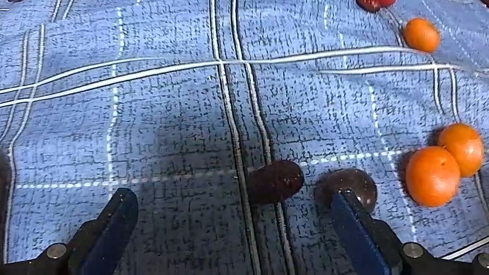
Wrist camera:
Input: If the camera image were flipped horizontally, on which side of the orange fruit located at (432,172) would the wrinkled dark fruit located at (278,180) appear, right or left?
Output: right
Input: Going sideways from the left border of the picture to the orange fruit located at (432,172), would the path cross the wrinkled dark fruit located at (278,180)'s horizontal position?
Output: yes
